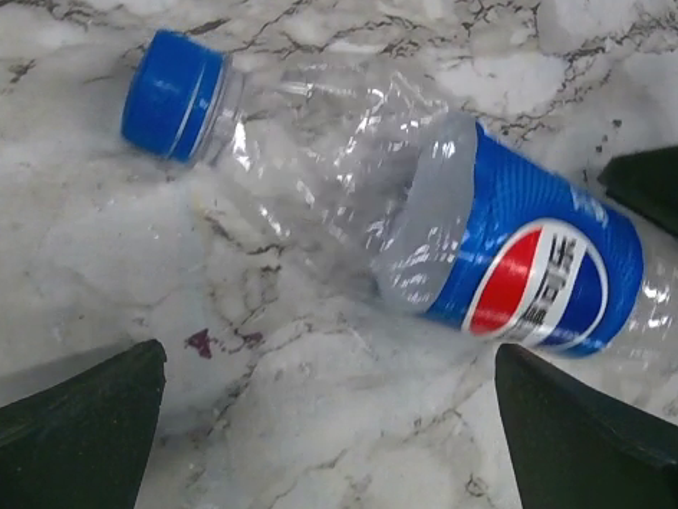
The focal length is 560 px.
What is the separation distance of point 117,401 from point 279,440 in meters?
0.07

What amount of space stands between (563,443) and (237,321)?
0.349 ft

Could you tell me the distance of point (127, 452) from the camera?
0.408ft

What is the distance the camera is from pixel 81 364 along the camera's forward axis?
15.2 centimetres

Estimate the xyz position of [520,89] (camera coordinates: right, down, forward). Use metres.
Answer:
(0.077, -0.069, 0.239)

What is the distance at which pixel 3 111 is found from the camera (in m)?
0.14

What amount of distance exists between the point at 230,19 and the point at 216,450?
131 mm

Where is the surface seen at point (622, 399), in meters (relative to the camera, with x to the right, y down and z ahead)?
(0.149, 0.076, 0.286)

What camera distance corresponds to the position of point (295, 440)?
18.7cm

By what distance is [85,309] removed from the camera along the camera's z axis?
153mm

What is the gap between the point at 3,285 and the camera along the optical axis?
143mm

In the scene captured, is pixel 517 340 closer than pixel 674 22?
Yes

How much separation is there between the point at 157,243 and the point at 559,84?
190mm

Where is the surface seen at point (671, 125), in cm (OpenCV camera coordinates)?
(18.0, -7.0, 30.2)

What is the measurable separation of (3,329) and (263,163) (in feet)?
0.28

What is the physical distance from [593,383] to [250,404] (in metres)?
0.18

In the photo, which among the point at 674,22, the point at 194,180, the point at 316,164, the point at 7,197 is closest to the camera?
the point at 7,197

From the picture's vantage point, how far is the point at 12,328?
0.472 ft

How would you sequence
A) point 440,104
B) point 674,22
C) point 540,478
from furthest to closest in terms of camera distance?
point 674,22 > point 440,104 > point 540,478

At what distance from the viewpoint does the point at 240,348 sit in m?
0.18

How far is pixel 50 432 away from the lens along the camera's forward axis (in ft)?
0.31

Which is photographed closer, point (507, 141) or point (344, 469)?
point (344, 469)

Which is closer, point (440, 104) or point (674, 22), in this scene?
point (440, 104)
